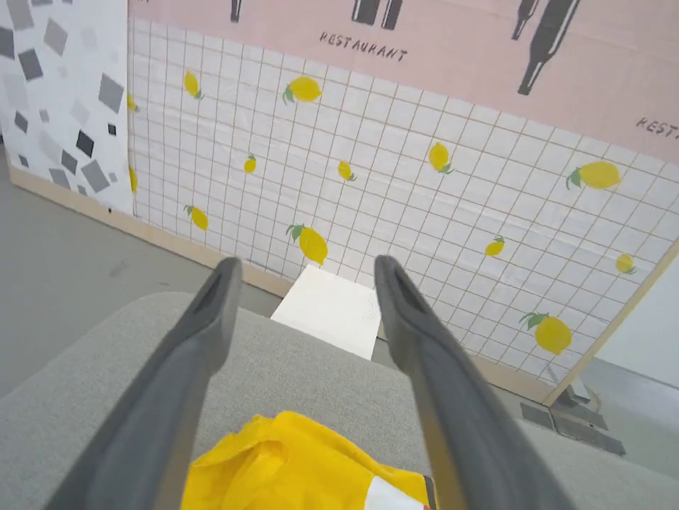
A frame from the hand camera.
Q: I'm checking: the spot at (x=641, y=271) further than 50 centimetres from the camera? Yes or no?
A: Yes.
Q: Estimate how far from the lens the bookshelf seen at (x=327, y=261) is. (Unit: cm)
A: I can't see the bookshelf here.
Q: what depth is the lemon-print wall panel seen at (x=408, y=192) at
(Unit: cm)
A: Measured from the camera, the lemon-print wall panel seen at (x=408, y=192) is 76 centimetres away.
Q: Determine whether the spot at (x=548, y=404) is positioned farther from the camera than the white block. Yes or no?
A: Yes.
